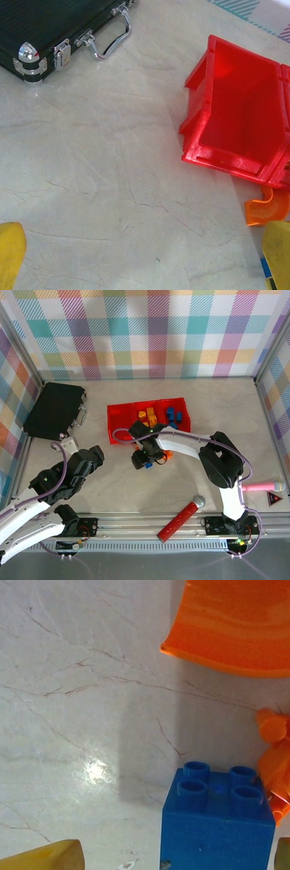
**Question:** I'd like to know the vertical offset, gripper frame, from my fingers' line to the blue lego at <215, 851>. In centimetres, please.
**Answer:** up 1.0 cm

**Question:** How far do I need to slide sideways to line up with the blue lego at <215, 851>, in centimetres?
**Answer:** right 1.0 cm

